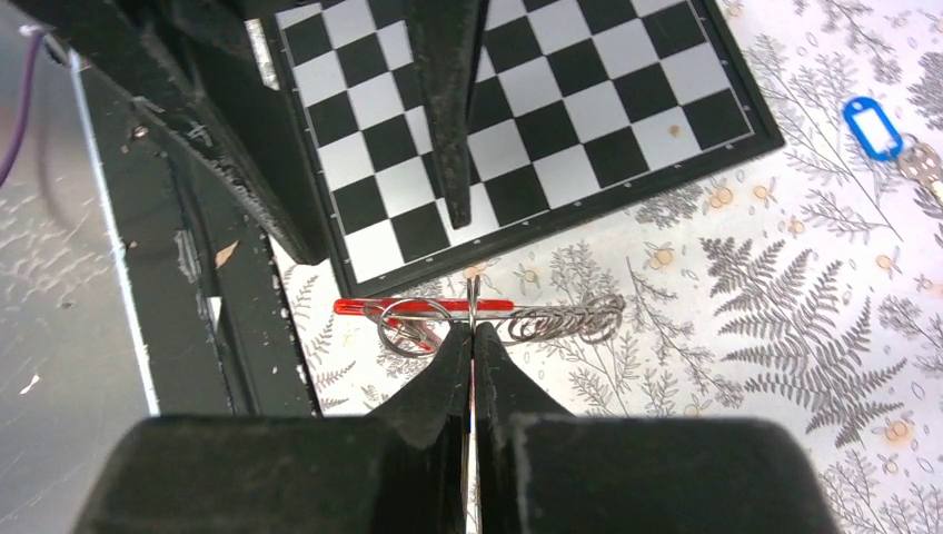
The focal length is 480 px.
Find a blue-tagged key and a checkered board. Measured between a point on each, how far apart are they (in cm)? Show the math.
Blue-tagged key: at (879, 138), depth ≈ 32.1 cm
Checkered board: at (619, 110), depth ≈ 33.0 cm
Gap in the image plane ≈ 17.4 cm
Depth gap = 33.0 − 32.1 = 0.9 cm
Distance = √(gap in the image plane² + depth gap²) = √(17.4² + 0.9²) = 17.4 cm
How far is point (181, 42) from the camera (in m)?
0.105
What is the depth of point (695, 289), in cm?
32.8
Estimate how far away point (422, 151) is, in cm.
34.6
